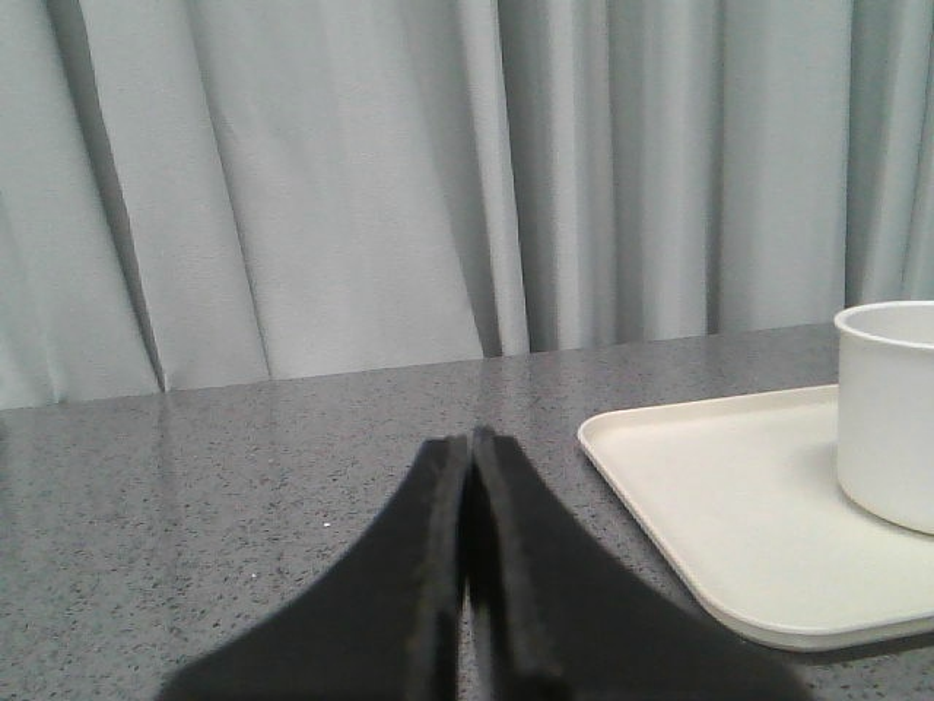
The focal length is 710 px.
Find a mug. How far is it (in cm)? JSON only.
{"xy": [890, 409], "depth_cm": 30.7}
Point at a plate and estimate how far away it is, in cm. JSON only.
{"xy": [730, 497], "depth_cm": 36.1}
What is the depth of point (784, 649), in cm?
25.5
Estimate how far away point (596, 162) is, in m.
0.658
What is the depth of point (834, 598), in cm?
28.0
